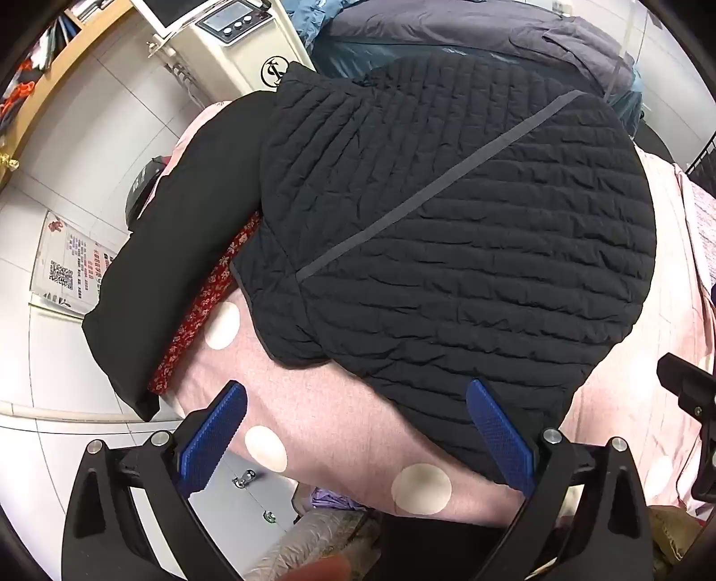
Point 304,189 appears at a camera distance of 333 millimeters.
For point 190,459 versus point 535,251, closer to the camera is point 190,459.
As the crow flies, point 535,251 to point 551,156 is 117 millimeters.
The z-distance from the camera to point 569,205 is 207 millimeters.
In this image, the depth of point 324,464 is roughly 270 millimeters.
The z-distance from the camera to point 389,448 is 255 millimeters.
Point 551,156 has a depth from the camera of 211 millimeters.
